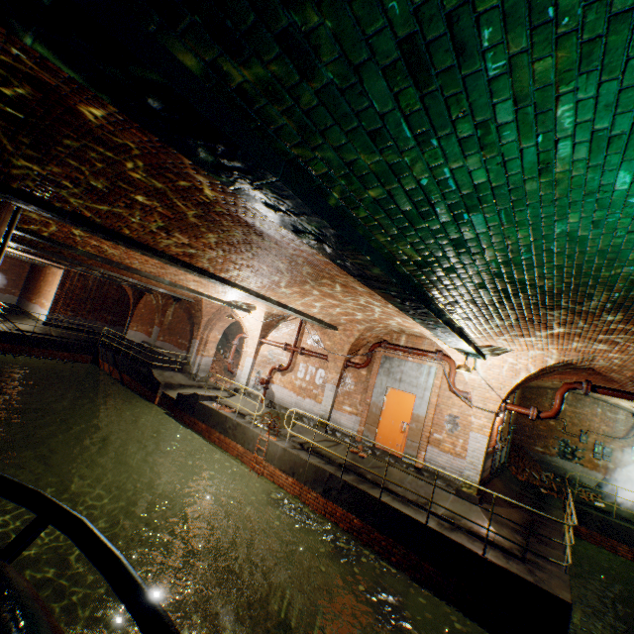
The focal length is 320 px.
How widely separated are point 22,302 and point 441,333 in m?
33.0

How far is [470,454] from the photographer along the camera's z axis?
9.23m

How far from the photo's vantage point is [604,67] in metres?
1.40

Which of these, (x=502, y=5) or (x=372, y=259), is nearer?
(x=502, y=5)

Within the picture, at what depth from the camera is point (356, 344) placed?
1201 cm

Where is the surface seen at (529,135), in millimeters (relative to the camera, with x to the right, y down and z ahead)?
(1208, -1034, 1803)

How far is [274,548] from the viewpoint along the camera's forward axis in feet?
32.2

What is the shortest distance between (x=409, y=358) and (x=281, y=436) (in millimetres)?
5464

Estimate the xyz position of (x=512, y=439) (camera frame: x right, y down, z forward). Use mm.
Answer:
(10502, 6567, 17016)

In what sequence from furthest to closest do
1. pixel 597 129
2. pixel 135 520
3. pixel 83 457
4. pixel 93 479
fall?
1. pixel 83 457
2. pixel 93 479
3. pixel 135 520
4. pixel 597 129

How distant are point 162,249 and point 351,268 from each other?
449cm

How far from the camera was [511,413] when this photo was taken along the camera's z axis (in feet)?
47.5

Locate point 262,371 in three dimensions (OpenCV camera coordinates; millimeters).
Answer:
(-2631, 2631, 15172)

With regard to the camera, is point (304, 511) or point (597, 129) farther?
point (304, 511)

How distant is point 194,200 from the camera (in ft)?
13.9

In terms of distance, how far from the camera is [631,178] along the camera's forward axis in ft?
6.46

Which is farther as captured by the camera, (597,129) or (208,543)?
(208,543)

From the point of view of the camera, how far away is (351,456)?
10.8m

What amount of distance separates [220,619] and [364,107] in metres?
12.7

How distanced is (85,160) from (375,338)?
1006cm

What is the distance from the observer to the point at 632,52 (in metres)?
1.32

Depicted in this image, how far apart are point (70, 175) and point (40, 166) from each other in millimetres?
343

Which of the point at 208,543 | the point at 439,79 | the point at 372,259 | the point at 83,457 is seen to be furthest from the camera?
the point at 83,457
